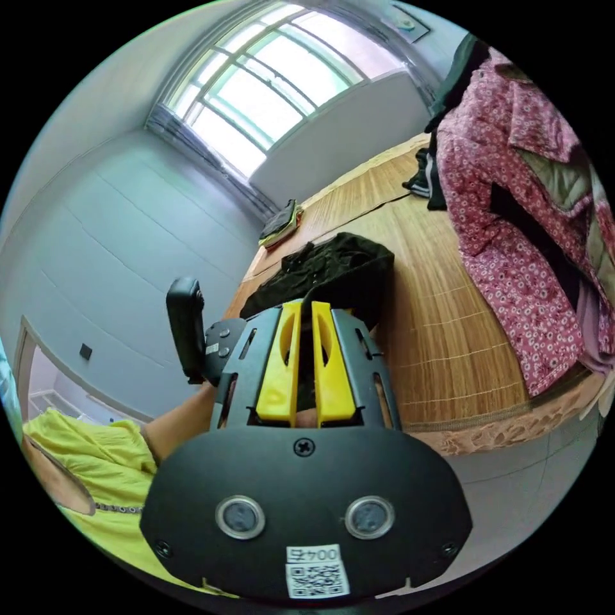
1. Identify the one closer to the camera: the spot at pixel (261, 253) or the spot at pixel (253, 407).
The spot at pixel (253, 407)
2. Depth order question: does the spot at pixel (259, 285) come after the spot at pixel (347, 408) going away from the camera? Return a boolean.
True
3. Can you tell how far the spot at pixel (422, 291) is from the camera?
30.8 centimeters
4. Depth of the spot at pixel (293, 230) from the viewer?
103.0 centimeters
